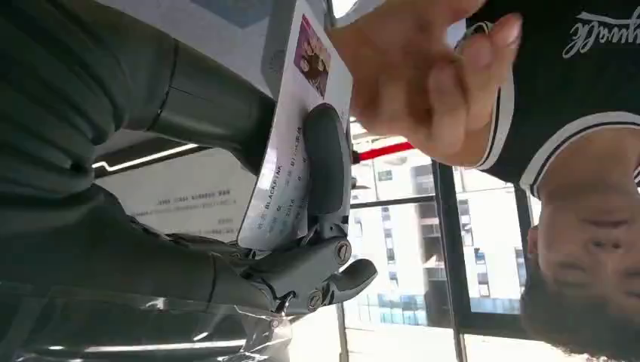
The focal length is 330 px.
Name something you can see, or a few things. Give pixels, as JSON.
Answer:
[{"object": "white card", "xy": [293, 144]}]

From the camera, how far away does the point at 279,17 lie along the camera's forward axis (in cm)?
129.2

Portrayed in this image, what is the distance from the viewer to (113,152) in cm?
360.0
